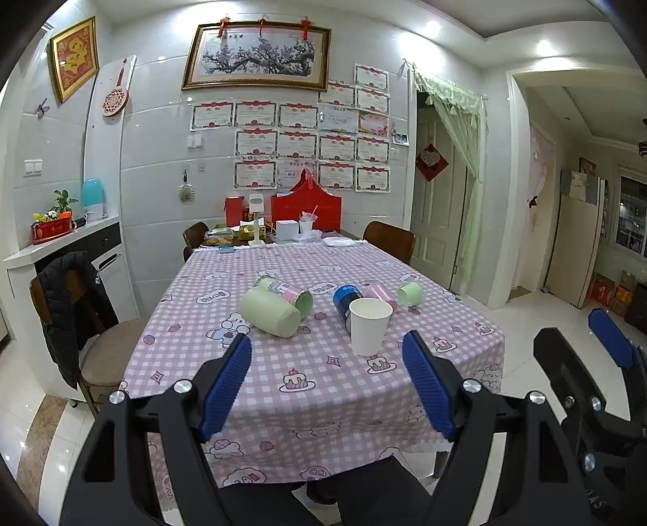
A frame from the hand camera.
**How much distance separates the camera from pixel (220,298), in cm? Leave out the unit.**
59.7

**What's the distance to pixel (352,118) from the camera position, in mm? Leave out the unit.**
1495

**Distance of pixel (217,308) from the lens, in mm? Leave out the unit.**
550

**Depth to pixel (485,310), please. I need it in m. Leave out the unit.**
2.075

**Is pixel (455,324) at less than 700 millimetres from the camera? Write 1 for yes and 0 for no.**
1

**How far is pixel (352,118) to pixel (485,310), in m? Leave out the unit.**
2.082

